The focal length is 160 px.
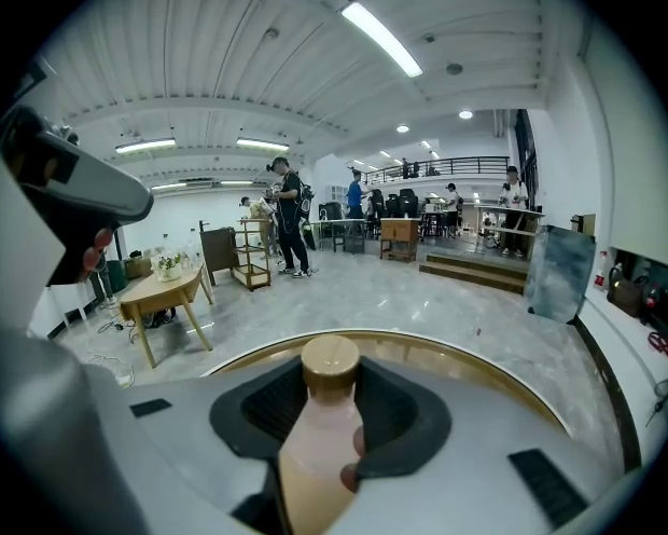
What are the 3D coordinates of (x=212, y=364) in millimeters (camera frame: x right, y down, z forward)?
(-682, 534, 701)

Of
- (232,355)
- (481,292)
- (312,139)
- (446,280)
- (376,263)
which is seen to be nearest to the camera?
(232,355)

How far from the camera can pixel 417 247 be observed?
2769 millimetres

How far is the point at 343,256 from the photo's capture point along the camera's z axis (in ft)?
10.954

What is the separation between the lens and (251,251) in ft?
5.402

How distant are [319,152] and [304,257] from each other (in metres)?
3.458

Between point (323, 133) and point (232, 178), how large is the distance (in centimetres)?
330.1

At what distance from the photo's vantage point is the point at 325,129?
9.013ft

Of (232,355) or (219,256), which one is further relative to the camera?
(219,256)

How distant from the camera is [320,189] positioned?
4.411m

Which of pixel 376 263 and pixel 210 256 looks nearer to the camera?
pixel 210 256

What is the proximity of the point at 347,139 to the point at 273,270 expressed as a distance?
10.732 ft

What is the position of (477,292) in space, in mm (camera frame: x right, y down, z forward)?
(1523, 254, 1380)

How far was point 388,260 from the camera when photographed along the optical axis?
2.818 meters

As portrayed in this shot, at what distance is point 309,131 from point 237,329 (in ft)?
12.532

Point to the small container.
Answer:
(319, 424)

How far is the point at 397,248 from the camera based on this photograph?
2936 millimetres

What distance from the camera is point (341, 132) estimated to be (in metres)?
2.979
